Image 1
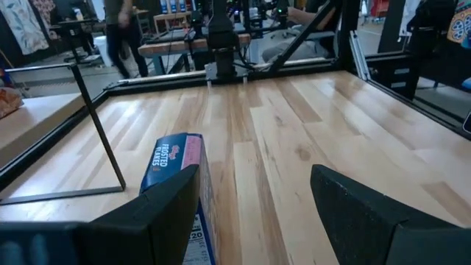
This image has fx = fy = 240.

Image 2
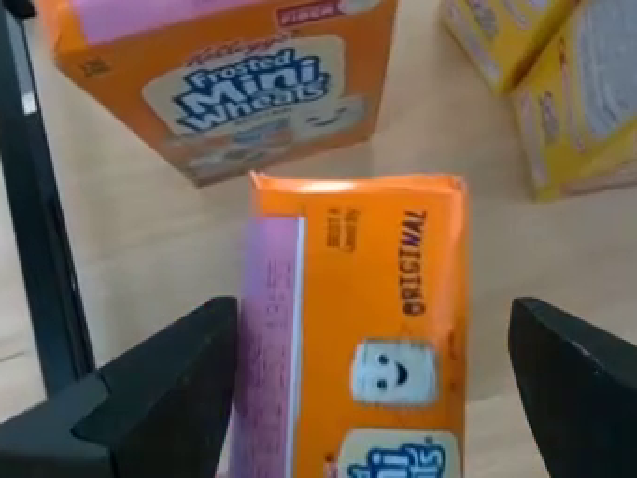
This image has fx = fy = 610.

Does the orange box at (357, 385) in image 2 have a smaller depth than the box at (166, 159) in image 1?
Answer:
yes
